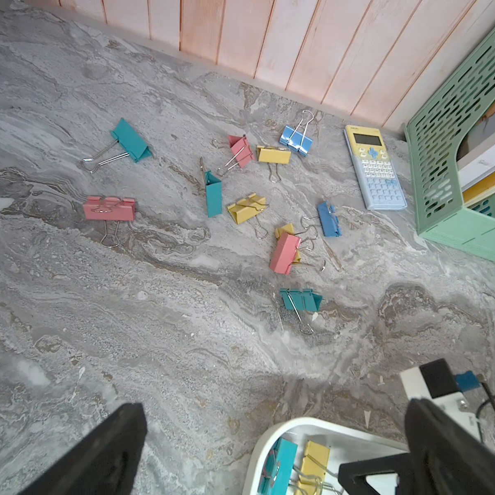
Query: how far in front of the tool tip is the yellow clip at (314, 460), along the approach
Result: Approx. 4.1 inches
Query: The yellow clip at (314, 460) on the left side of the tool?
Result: No
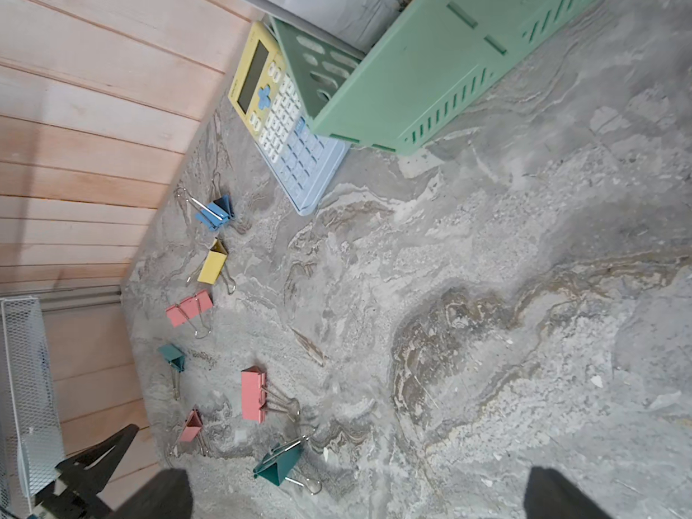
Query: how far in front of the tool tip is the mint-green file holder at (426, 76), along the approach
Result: Approx. 5.9 inches
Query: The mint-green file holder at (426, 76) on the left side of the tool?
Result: No
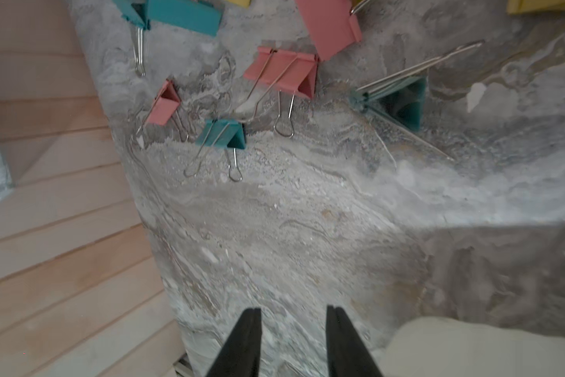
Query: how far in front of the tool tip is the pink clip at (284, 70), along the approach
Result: Approx. 4.7 inches
